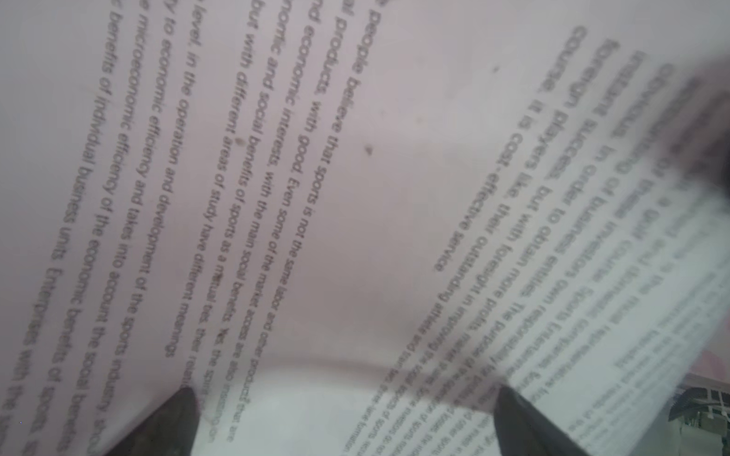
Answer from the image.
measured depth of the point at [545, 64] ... 70 millimetres
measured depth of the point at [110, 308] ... 80 millimetres
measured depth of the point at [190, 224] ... 78 millimetres
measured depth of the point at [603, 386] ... 103 millimetres
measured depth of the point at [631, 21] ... 68 millimetres
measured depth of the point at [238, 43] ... 68 millimetres
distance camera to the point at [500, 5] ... 66 millimetres
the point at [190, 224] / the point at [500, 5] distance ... 85 millimetres
